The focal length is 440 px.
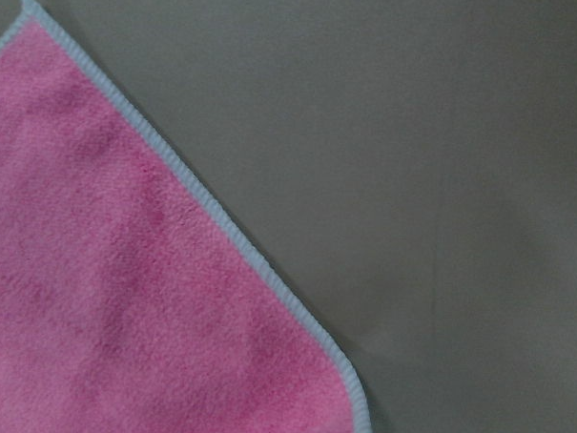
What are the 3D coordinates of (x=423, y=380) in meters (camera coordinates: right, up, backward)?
(0.056, -0.067, -0.181)

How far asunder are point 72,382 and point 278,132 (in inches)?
5.92

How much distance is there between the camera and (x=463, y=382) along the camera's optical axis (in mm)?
178

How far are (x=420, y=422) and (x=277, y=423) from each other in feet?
0.20

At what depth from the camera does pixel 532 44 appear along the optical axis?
15.4 cm

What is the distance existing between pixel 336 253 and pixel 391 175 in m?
0.04

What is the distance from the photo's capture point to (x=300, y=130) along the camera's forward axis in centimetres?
17.3

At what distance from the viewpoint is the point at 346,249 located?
17.8 centimetres

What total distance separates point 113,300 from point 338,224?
0.345 ft

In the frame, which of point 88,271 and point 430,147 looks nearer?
point 430,147

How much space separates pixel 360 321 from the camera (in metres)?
0.18

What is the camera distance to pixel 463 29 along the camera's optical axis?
0.16 metres

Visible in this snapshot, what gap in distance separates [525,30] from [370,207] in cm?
8.2

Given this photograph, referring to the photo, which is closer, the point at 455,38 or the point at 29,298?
the point at 455,38

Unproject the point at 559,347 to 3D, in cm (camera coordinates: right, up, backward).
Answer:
(10.4, -5.1, -17.0)

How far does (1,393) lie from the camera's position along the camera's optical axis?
21.2 centimetres

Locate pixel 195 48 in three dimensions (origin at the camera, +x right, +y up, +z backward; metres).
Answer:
(-0.037, 0.067, -0.175)

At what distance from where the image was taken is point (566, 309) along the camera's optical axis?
16.7 centimetres

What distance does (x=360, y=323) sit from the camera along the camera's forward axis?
18.2 centimetres

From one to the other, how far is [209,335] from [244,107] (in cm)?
9.7

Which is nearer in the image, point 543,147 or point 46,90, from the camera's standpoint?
point 543,147
